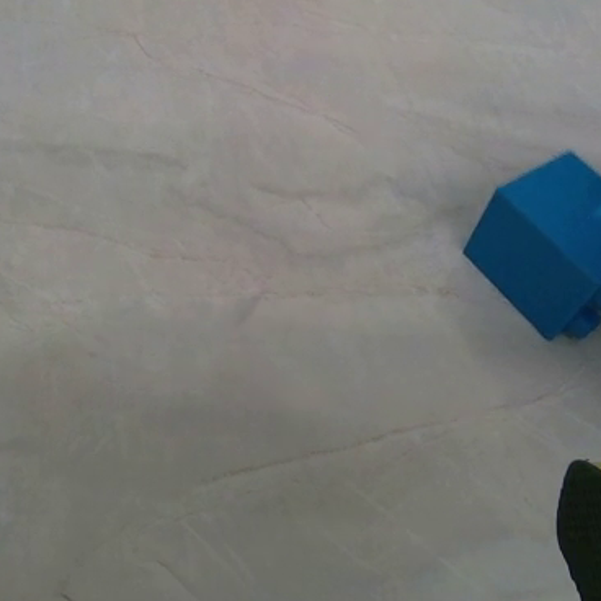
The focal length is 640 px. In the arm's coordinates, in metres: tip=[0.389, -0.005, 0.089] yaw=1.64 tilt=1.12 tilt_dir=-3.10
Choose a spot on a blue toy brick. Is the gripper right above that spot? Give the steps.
Blue toy brick: at (570, 245)
Going straight down, the gripper lands at: (228, 593)
Offset right in the picture ~ 0.090 m
Offset up in the picture ~ 0.077 m
Picture right, in the arm's axes = (cos(yaw), sin(yaw)) = (cos(1.64), sin(1.64)) = (-0.069, 0.998)
Picture up, in the arm's axes = (-sin(yaw), cos(yaw)) = (-0.998, -0.069)
Move = offset right * picture right + offset up * picture up = 0.090 * (-0.069, 0.998) + 0.077 * (-0.998, -0.069) = (-0.083, 0.085) m
Target = tip + move = (0.389, -0.005) + (-0.083, 0.085) = (0.306, 0.080) m
Distance to move = sqrt((-0.083)**2 + 0.085**2) = 0.119 m
Lined up (within 0.02 m)? 0.119 >= 0.02, so no
